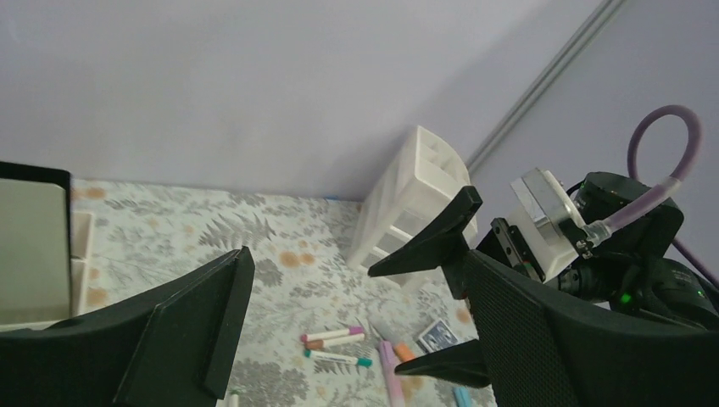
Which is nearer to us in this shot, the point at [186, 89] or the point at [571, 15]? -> point at [186, 89]
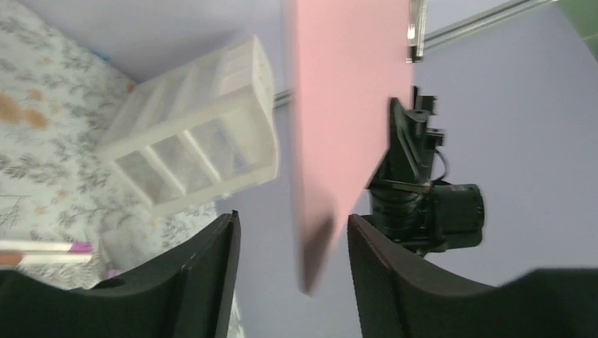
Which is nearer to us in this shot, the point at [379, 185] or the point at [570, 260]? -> point at [379, 185]
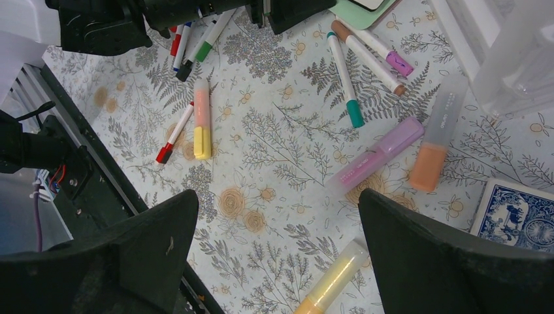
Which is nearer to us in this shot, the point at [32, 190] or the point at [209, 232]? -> point at [209, 232]
